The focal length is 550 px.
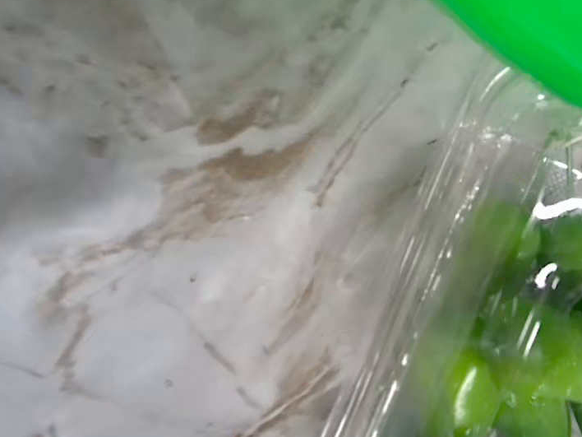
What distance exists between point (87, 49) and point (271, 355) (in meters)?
0.09

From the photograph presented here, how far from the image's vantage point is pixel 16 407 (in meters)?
0.17

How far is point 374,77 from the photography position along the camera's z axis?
15.1 centimetres

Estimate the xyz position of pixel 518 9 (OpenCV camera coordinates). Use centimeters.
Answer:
(2.7, -2.3, 6.0)

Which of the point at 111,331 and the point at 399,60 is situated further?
the point at 111,331

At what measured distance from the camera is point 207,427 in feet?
0.58

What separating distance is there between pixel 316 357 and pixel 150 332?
44 millimetres

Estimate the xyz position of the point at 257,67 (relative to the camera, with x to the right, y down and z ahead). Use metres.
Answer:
(-0.007, -0.037, 0.152)

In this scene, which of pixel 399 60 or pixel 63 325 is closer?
pixel 399 60

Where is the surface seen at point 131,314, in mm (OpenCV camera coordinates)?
(-38, 23, 169)

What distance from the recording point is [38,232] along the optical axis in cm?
16.4

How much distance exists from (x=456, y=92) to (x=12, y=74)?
107 millimetres

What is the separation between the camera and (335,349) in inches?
6.68

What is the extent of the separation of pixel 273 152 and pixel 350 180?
2.2 cm

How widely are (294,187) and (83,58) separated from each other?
0.186 ft

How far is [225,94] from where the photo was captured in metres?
0.15

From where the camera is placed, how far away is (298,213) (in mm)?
161

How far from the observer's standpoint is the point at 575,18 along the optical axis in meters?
0.06

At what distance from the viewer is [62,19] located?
0.498 feet

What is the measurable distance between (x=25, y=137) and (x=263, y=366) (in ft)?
0.26
